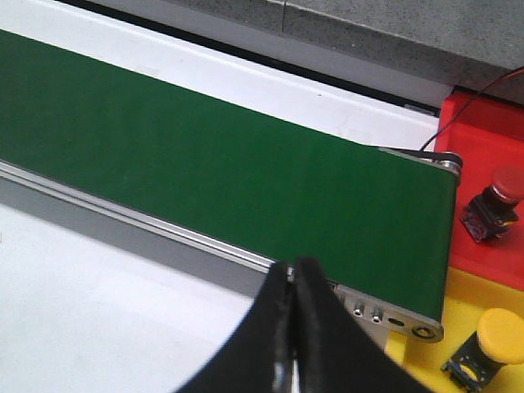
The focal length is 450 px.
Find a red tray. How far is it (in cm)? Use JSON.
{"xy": [495, 134], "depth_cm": 56.3}
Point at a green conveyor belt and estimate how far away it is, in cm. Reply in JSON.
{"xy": [280, 189], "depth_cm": 38.2}
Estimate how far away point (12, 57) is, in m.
0.46
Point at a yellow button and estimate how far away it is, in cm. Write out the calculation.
Location: (506, 339)
Edge pixels: (505, 310), (505, 363)
Apparent size = 363 − 310 = 53 px
True size ≈ 3.6 cm
Depth = focal length × true size ÷ apparent size = 450 × 3.6 ÷ 53 = 30.6 cm
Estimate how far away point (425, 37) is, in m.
0.52
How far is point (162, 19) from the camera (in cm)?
62.5
